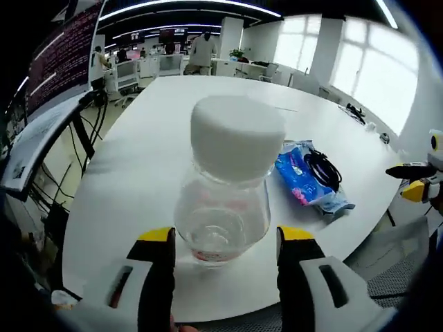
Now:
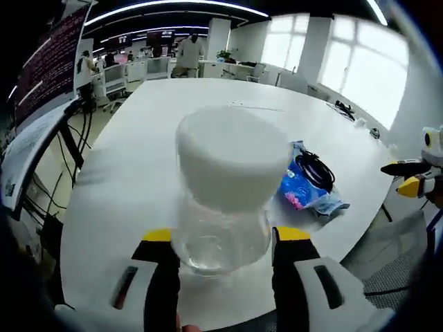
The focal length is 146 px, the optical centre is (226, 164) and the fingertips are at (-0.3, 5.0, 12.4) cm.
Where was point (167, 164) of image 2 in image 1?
[176, 157]
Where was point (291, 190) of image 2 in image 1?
[298, 186]
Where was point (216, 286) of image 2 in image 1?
[216, 275]
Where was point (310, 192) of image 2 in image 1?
[316, 190]
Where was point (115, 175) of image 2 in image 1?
[125, 166]
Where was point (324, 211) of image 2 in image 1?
[330, 209]
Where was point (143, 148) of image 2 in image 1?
[154, 141]
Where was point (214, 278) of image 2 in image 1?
[214, 268]
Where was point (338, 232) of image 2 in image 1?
[343, 232]
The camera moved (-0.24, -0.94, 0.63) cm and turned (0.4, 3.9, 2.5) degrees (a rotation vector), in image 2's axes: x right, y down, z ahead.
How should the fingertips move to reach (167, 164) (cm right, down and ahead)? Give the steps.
In image 1: (176, 157)
Lens distortion: small
Without the rotation = (176, 157) rotated by (-0.4, -3.9, -2.5) degrees = (164, 160)
Disparity in y = 160 - 164 = -4 px, too small to triangulate
Estimated depth ≈ 27.0 cm
Right of the camera ≈ -11.5 cm
Down from the camera ≈ -0.1 cm
From the fingertips = (right, down, depth) - fingertips = (-11.5, -0.1, 27.0) - (-0.3, 5.0, 12.4) = (-11.2, -5.1, 14.6) cm
If I closed now, would that point be between the fingertips? no
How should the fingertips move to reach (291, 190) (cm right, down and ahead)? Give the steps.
In image 1: (298, 186)
Lens distortion: small
Without the rotation = (298, 186) rotated by (-0.4, -3.9, -2.5) degrees = (287, 183)
Disparity in y = 183 - 190 = -7 px, too small to triangulate
Estimated depth ≈ 22.0 cm
Right of the camera ≈ 10.7 cm
Down from the camera ≈ 4.2 cm
From the fingertips = (right, down, depth) - fingertips = (10.7, 4.2, 22.0) - (-0.3, 5.0, 12.4) = (11.0, -0.8, 9.6) cm
If I closed now, would that point be between the fingertips? no
